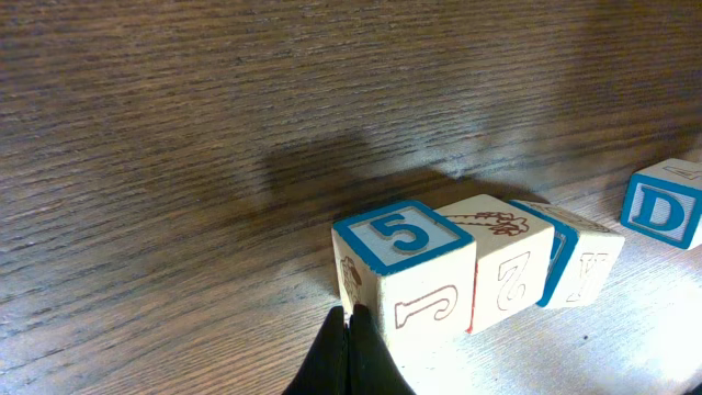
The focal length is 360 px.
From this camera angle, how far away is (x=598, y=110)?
0.470 ft

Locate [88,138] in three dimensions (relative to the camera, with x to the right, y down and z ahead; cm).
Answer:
(-5.5, -1.2, 7.3)

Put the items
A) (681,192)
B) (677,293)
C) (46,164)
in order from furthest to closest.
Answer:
1. (677,293)
2. (681,192)
3. (46,164)

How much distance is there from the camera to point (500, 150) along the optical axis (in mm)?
127

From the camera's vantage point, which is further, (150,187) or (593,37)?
(593,37)

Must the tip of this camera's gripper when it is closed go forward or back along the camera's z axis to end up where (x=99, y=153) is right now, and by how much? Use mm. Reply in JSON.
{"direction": "back", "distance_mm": 20}

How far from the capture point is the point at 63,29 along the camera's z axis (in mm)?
66

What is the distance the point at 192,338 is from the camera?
9.9cm

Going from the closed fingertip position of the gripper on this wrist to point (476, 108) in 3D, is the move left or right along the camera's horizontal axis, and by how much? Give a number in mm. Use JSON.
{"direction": "right", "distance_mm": 41}

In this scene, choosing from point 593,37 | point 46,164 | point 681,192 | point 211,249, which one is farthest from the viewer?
point 681,192

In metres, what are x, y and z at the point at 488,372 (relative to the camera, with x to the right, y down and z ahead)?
(0.069, 0.088, 0.179)

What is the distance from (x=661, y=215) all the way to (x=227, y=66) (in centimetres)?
19.8

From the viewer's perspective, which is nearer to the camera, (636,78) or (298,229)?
(298,229)

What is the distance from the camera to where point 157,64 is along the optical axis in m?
0.07

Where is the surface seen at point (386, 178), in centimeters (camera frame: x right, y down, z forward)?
(1.1, -0.6, 10.9)

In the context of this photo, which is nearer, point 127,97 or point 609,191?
point 127,97

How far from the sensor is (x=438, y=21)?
98 mm

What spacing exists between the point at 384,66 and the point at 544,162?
0.08 meters

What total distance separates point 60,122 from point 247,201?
4.1 centimetres

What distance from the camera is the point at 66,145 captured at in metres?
0.07

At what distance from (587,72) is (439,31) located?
7.2 centimetres

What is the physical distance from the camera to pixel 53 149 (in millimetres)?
71

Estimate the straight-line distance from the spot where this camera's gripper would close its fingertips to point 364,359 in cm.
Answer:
2.9

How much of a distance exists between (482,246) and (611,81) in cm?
10.0

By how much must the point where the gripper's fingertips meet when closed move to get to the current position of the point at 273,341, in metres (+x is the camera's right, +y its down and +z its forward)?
(-0.024, 0.012, 0.017)

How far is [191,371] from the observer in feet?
0.34

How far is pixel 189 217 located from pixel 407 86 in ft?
0.22
